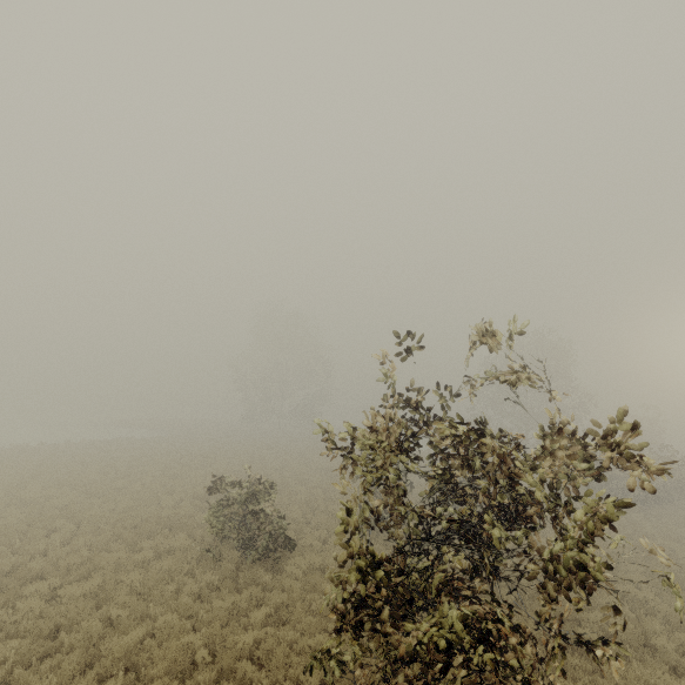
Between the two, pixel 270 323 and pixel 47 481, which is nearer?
pixel 47 481

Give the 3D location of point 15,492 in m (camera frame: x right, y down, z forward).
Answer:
(-15.74, 7.32, 17.69)

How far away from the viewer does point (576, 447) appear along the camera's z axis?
3827 mm

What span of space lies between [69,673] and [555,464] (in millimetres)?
9696

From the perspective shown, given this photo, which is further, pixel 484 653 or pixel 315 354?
pixel 315 354

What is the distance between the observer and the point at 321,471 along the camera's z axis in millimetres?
28169

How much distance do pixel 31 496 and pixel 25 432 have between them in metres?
29.8

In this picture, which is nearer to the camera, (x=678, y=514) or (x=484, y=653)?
(x=484, y=653)

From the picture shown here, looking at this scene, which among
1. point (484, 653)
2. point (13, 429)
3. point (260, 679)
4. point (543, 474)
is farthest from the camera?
point (13, 429)

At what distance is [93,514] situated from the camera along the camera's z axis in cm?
1536

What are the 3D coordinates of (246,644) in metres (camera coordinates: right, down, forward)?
(-2.18, 6.85, 8.27)

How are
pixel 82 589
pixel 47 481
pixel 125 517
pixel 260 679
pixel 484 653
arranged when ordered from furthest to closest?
pixel 47 481 → pixel 125 517 → pixel 82 589 → pixel 260 679 → pixel 484 653

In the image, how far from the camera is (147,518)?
15073 millimetres

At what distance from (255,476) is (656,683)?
11544 mm

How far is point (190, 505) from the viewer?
1818 cm

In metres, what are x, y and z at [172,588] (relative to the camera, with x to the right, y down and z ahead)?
(-4.83, 7.00, 10.39)

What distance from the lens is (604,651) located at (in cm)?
436
